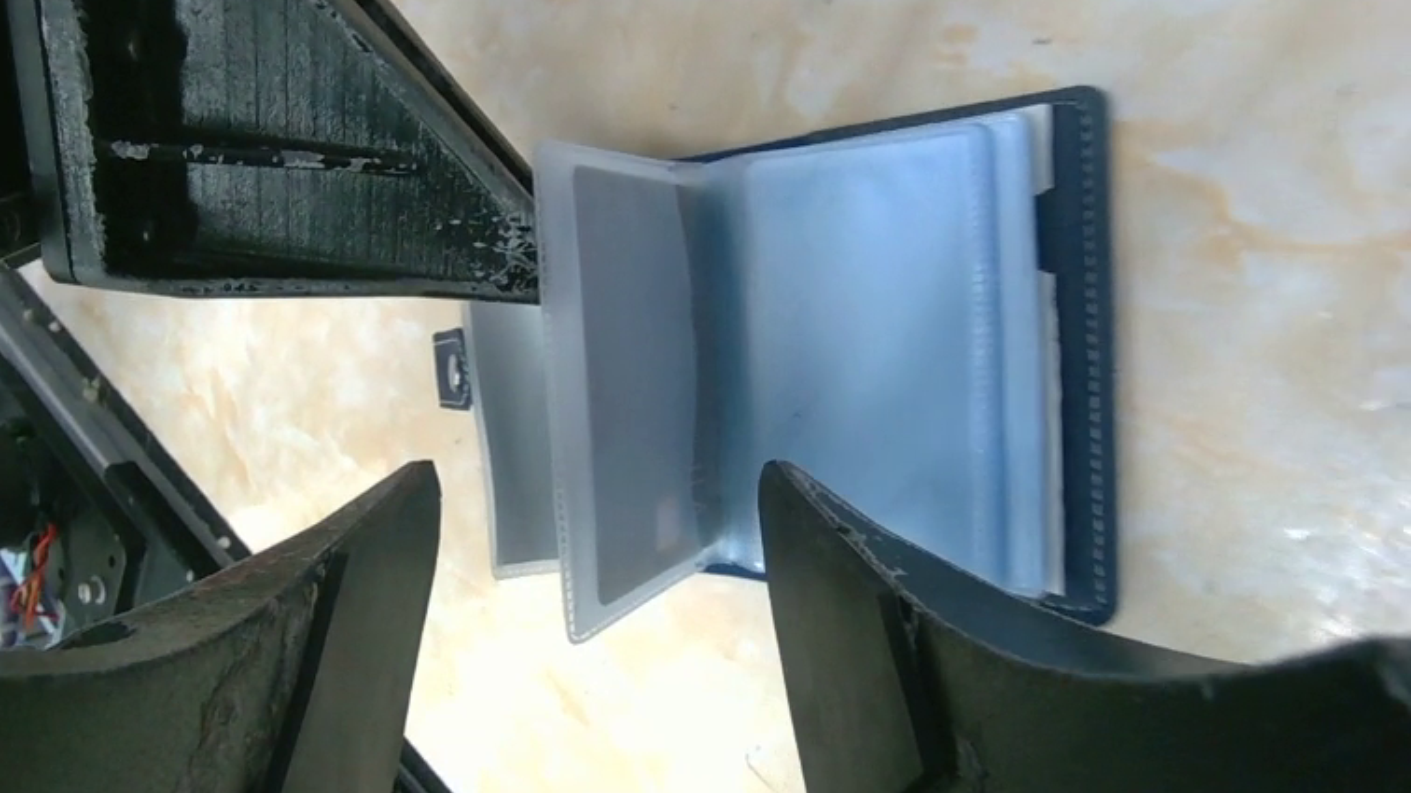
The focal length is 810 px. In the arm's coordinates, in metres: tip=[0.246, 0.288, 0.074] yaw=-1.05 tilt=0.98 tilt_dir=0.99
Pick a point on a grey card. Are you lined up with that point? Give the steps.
Grey card: pixel (635, 361)
Where the gripper would land if lowered vertically: (645, 465)
Gap right in the image ~ -0.004 m
Gap up in the image ~ 0.021 m
Image right, in the arm's axes = (cos(yaw), sin(yaw)) = (cos(-1.05), sin(-1.05)) = (0.498, -0.867)
Image up, in the arm's axes = (-sin(yaw), cos(yaw)) = (0.867, 0.498)
Move = gap right * image right + gap up * image up = -0.004 * (0.498, -0.867) + 0.021 * (0.867, 0.498) = (0.016, 0.014) m
Target = tip + move = (0.246, 0.288) + (0.016, 0.014) = (0.262, 0.302) m
Length of the move = sqrt(0.016**2 + 0.014**2) = 0.021 m
Lined up (within 0.02 m)? 0.021 >= 0.02, so no
